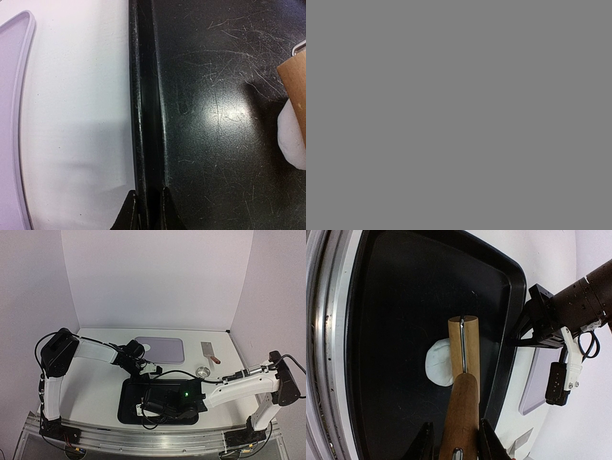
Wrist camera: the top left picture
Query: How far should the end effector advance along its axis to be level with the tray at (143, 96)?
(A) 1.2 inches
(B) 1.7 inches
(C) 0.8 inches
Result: A
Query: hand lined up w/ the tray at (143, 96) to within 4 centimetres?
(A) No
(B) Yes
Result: A
